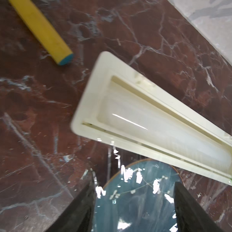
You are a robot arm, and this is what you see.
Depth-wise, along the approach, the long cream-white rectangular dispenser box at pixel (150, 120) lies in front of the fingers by 9.7cm.
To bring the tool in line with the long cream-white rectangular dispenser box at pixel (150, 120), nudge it right.
